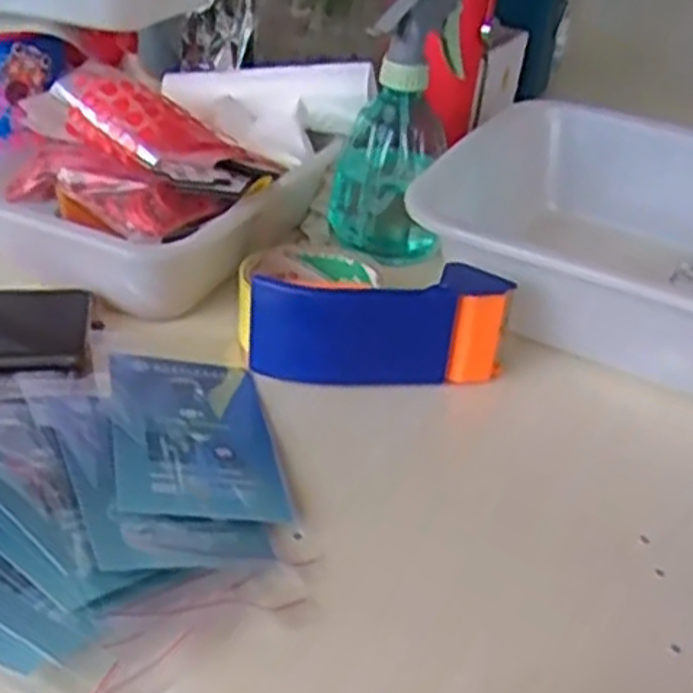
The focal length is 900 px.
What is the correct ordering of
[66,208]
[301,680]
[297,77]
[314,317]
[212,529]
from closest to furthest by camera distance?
[301,680] < [212,529] < [314,317] < [66,208] < [297,77]

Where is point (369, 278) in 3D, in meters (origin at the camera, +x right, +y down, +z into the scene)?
(0.014, -0.042, 0.554)

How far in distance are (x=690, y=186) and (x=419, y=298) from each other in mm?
315

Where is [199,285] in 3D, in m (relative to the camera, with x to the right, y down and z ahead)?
(-0.090, -0.037, 0.553)

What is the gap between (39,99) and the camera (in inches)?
23.53

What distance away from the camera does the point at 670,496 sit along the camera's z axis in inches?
18.26

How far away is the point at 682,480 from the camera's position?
1.550ft

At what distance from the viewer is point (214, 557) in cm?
38.5

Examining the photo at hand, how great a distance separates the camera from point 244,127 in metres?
0.663

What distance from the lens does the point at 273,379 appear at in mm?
516

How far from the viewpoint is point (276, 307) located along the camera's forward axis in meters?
0.500

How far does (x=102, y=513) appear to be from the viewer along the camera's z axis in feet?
1.274

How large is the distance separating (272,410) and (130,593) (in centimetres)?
15.9

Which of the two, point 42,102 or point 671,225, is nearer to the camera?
point 42,102

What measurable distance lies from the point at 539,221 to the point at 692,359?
0.715 feet

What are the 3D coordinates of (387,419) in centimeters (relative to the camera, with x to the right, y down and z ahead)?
(2.3, 4.0, 50.0)

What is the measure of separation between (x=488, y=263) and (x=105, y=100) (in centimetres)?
25.1

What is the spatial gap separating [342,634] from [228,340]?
0.229 metres

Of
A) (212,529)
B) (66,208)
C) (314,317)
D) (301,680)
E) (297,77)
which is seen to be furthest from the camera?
(297,77)

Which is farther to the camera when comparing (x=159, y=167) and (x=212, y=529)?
(x=159, y=167)

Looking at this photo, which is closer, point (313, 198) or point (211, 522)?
point (211, 522)

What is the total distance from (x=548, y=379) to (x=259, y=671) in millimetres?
273

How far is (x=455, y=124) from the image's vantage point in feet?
2.583
